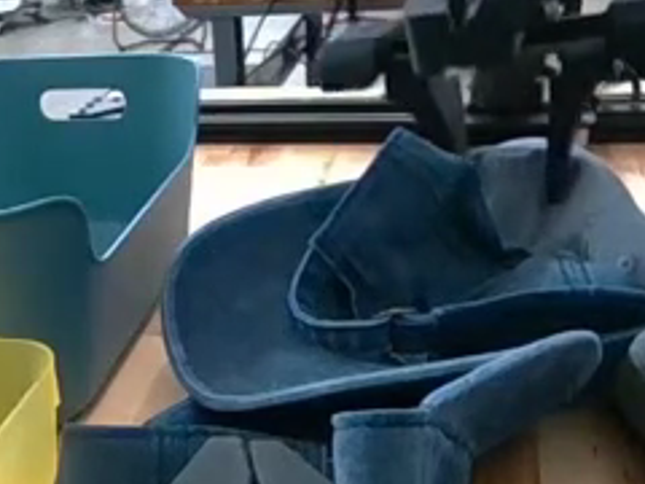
Pixel (x=189, y=307) has a depth from the camera of sixteen inches.
Seen from the camera, pixel (x=501, y=197) lies at a depth of twenty inches.
Measured in 3D, the distance from pixel (x=213, y=313) to pixel (x=501, y=197) is seven inches.
Of pixel (x=393, y=474) and pixel (x=479, y=63), the one in front from the camera's view is pixel (x=393, y=474).
Comparing pixel (x=431, y=286) and pixel (x=87, y=60), the more distant object is pixel (x=87, y=60).
The z-distance from the camera to pixel (x=213, y=313) is sixteen inches.
